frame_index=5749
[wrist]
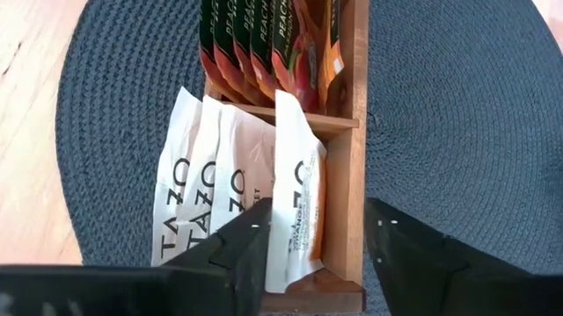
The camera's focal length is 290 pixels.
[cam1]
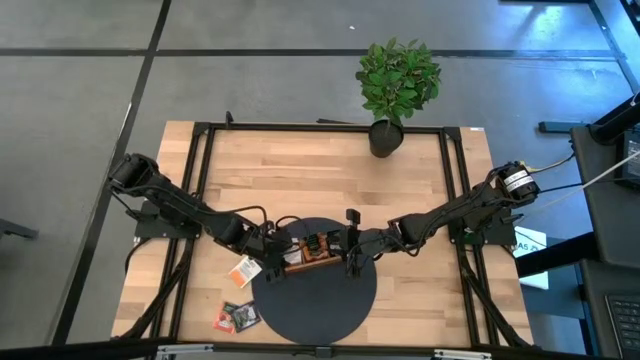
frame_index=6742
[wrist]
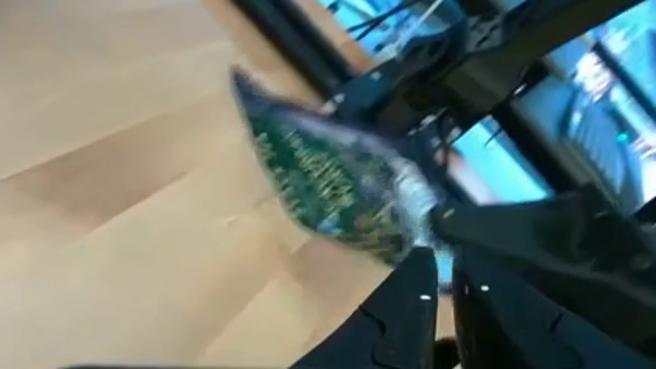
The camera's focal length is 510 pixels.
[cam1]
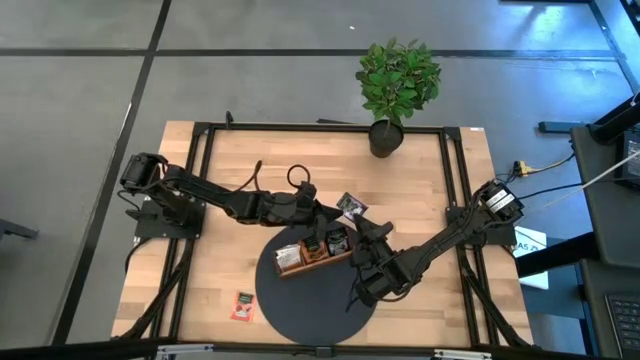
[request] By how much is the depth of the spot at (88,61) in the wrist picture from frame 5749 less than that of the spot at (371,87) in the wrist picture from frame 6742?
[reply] 38.3 cm
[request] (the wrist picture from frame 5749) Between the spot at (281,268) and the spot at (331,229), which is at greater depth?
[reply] The spot at (331,229)
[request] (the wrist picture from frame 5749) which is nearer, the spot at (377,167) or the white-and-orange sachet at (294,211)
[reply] The white-and-orange sachet at (294,211)
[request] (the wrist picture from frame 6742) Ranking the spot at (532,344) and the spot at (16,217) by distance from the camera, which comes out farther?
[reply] The spot at (16,217)
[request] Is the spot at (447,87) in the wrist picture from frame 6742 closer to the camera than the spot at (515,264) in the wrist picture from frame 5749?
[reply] Nope
